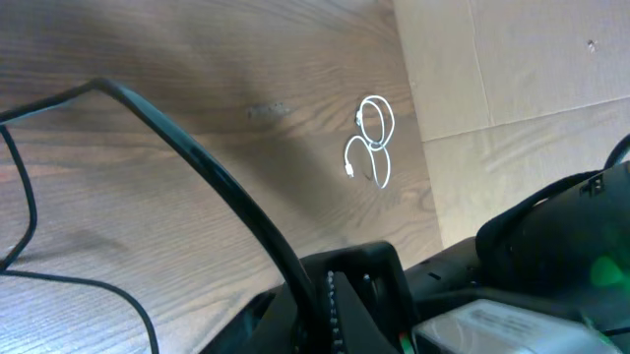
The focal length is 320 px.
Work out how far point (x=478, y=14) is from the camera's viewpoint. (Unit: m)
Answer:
0.712 m
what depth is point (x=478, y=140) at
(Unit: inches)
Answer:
30.0 in
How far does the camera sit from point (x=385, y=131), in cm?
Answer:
70.8 cm
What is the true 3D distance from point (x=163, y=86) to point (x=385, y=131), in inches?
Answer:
18.8 in
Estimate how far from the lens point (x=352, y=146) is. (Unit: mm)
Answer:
609 mm
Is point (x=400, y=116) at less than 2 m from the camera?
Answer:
Yes
